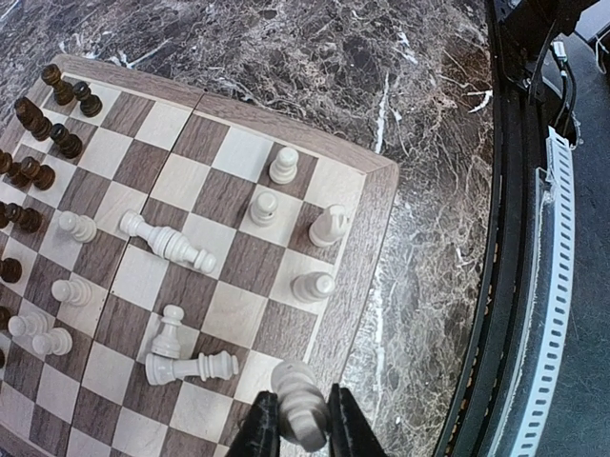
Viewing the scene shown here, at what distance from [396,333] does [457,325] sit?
0.052 m

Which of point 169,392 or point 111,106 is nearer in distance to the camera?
point 169,392

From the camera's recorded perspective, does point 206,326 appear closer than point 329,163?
Yes

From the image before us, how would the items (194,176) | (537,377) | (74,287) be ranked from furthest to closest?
(537,377) → (194,176) → (74,287)

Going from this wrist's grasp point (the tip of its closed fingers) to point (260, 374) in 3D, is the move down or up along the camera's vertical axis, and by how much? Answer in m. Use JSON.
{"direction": "down", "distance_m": 0.027}

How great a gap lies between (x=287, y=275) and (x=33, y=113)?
0.194m

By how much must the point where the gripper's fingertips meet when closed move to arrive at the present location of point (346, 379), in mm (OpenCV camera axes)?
(30, 45, 107)

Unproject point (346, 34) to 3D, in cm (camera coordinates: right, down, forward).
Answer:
(4.6, -18.2, 26.7)

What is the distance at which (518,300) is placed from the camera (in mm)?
231

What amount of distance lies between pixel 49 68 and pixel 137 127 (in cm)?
8.0

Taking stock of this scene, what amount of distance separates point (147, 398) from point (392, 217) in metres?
0.200

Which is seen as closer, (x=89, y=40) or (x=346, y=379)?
(x=346, y=379)

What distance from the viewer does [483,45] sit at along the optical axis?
0.302 m

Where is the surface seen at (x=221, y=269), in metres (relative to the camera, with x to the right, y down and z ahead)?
(-0.042, 0.022, 0.179)

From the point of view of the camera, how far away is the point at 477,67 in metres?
0.289

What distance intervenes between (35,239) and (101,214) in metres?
0.052

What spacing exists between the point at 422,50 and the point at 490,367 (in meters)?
0.298

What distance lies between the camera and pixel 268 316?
178 mm

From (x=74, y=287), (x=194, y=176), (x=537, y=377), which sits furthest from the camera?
(x=537, y=377)

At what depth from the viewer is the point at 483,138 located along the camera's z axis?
0.866 feet

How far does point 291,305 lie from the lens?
0.181 m

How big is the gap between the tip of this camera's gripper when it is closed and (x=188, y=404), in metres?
0.102

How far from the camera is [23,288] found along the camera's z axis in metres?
0.153

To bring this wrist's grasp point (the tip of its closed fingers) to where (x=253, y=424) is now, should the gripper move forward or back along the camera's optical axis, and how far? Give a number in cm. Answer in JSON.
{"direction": "back", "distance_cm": 2.1}

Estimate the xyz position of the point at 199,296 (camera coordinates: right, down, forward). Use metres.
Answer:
(-0.054, 0.037, 0.174)

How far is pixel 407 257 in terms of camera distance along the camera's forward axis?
22.5 centimetres

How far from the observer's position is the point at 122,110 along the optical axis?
18.9cm
